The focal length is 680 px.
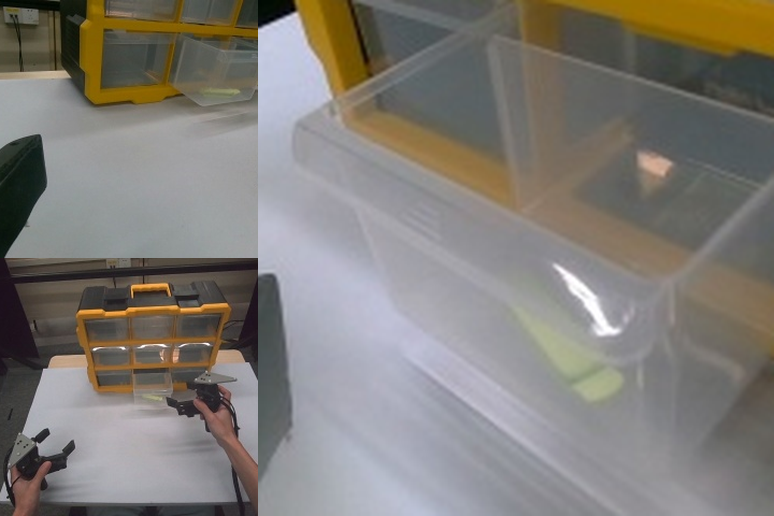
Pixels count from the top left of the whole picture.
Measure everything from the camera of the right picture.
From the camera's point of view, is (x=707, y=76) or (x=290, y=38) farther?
(x=290, y=38)

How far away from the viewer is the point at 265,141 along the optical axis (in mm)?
387

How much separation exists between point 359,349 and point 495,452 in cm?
7.2

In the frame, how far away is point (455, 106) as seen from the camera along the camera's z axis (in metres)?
0.223

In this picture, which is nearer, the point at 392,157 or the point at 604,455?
the point at 392,157

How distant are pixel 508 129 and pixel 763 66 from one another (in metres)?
0.092

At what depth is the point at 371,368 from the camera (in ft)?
0.816

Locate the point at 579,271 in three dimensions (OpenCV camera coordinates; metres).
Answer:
(0.012, 0.003, 0.130)

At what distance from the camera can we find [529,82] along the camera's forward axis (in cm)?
22.1

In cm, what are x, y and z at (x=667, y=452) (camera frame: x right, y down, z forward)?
(4.1, 5.2, 18.1)

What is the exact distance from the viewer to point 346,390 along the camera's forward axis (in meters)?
0.243

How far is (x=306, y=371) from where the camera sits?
0.826 ft

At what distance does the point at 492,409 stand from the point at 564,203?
0.081 metres

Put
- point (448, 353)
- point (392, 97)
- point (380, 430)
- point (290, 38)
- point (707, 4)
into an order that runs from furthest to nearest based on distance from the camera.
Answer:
point (290, 38)
point (448, 353)
point (380, 430)
point (392, 97)
point (707, 4)

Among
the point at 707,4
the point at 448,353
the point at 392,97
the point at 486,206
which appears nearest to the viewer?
the point at 486,206

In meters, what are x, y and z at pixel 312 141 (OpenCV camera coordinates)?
(-0.054, -0.031, 0.181)

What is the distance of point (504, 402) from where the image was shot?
230mm

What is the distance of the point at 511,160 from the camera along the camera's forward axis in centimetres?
25.0

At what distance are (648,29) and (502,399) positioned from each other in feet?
0.421

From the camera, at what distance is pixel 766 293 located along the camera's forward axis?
0.172 metres

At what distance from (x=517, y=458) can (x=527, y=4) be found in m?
0.148

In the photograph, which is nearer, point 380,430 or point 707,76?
point 707,76

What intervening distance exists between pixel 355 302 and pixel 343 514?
0.093m
